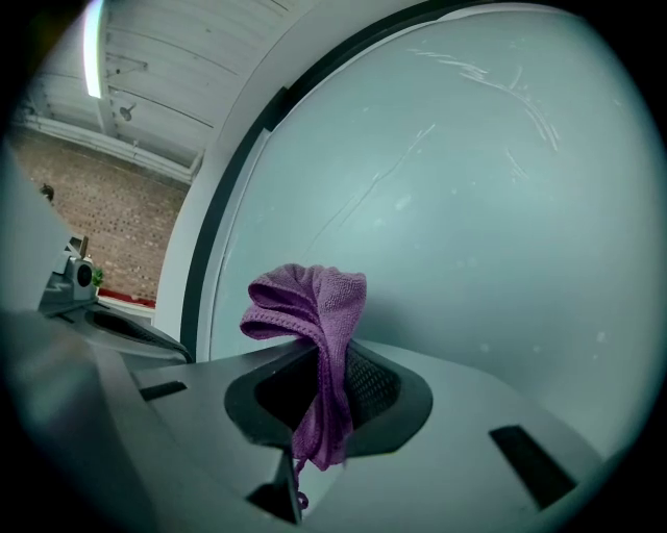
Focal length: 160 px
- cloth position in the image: [312, 312]
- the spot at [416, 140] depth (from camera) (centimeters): 11.8
